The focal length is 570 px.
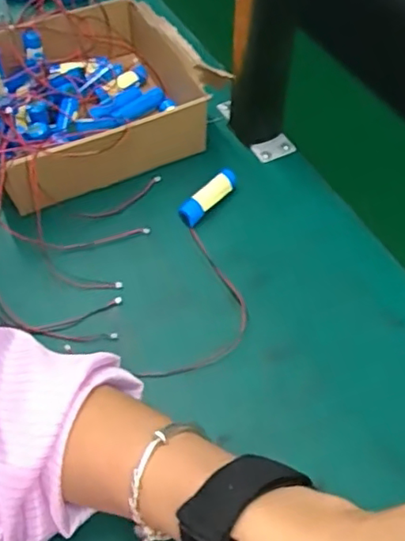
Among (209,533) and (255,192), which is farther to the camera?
(255,192)

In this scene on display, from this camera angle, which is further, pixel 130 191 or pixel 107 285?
pixel 130 191

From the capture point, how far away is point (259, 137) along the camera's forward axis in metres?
0.593

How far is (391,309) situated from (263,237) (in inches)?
4.95

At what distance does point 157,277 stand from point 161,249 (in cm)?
2.9

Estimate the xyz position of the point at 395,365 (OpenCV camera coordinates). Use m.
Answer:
(0.151, 0.073, 0.468)

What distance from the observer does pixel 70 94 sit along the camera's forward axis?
55.4 cm

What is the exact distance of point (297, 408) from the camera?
1.469ft

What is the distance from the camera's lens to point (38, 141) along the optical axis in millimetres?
500

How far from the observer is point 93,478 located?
30.5cm

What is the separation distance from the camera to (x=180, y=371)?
45.4cm

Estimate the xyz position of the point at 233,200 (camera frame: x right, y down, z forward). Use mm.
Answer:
(30, -68, 545)

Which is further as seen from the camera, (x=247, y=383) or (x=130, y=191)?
(x=130, y=191)

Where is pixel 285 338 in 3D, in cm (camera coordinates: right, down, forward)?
(6.6, 5.3, 47.0)

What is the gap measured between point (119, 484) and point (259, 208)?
1.012ft

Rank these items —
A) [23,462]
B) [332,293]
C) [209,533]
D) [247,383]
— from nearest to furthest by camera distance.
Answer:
1. [209,533]
2. [23,462]
3. [247,383]
4. [332,293]

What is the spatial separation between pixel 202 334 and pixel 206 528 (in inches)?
9.34

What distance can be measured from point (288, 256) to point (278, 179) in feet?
0.304

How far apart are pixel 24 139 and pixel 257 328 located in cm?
25.6

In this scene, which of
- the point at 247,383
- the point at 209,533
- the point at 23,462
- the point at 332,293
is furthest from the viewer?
the point at 332,293

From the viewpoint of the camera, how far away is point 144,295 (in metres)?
0.490

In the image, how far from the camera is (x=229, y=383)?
454 mm

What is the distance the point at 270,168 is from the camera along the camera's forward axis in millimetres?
574
